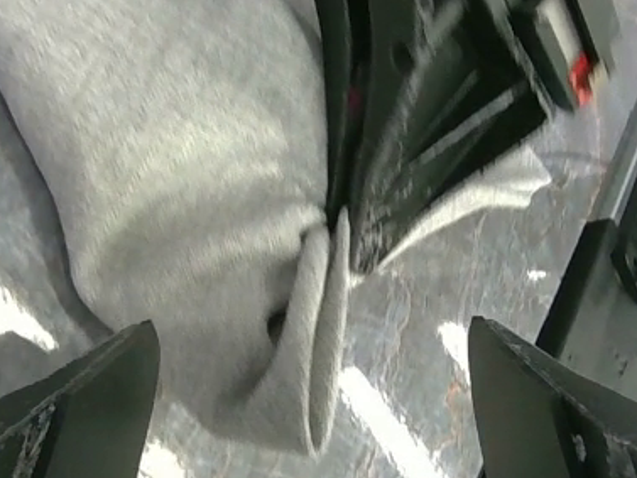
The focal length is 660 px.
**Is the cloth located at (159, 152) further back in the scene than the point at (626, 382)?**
No.

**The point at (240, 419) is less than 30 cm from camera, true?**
Yes.

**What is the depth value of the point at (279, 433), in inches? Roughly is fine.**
6 in.

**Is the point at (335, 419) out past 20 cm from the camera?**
Yes.

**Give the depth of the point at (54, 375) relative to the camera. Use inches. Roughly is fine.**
4 in.

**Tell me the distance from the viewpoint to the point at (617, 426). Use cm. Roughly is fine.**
8 cm.

